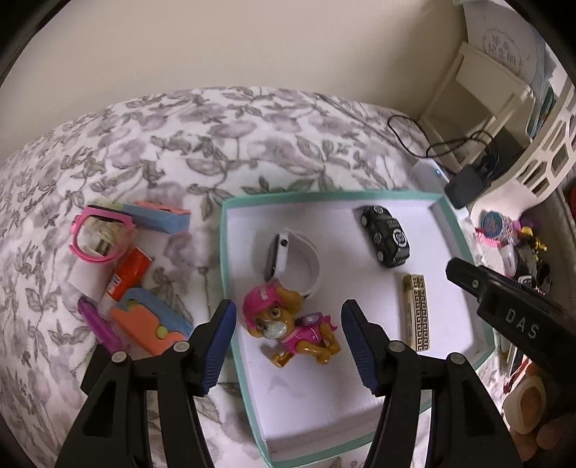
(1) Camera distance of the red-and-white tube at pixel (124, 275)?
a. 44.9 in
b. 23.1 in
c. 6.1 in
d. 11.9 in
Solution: c
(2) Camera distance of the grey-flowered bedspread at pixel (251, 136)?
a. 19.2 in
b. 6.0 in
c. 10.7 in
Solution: c
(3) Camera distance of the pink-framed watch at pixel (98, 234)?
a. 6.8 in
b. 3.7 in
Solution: a
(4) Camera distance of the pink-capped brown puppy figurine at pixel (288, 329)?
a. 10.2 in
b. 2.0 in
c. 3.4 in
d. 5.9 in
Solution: d
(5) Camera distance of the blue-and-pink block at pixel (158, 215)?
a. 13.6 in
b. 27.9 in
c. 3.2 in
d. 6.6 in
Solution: d
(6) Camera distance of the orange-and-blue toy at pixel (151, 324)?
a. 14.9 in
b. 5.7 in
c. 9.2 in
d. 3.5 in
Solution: b
